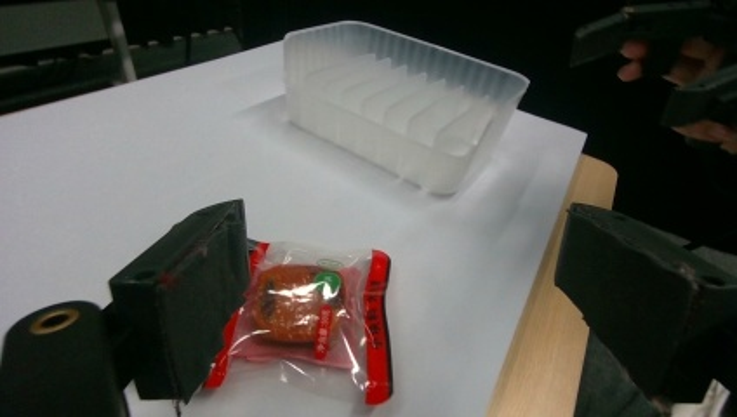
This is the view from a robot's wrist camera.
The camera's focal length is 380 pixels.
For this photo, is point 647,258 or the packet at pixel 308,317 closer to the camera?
point 647,258
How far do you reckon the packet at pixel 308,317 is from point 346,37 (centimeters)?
35.9 cm
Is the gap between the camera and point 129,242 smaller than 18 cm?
no
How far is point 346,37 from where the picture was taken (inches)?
17.9 in
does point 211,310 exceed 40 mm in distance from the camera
yes
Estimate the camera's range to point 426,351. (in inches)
9.3 in
